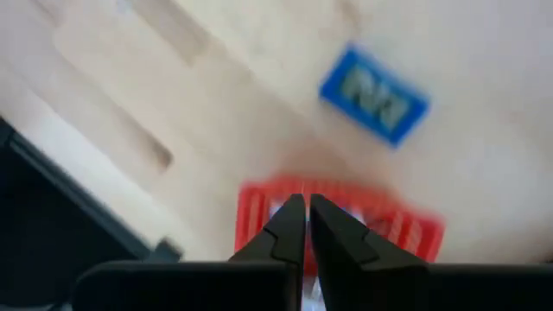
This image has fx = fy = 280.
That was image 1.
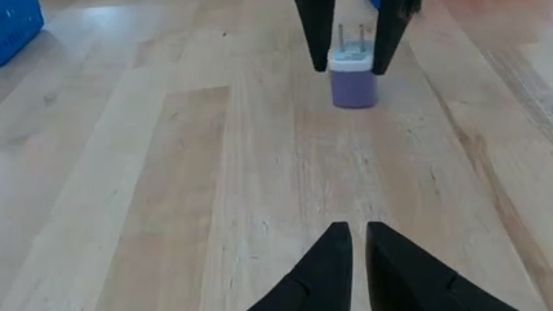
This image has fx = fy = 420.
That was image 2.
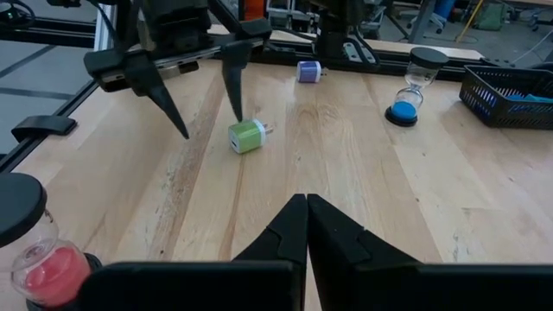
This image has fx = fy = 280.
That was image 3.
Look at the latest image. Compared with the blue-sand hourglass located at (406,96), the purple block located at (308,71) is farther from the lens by 0.063 m.
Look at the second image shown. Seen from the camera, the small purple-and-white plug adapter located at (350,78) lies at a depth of 0.258 m.
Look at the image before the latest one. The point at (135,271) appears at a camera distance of 0.203 m.
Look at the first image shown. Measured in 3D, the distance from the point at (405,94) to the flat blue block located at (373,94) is 0.020 m.
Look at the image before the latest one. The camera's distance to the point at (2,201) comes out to 0.260 m.
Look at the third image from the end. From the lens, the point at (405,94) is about 0.172 m away.
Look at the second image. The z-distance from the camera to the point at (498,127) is 0.233 m.
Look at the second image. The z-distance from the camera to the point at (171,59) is 0.368 m.
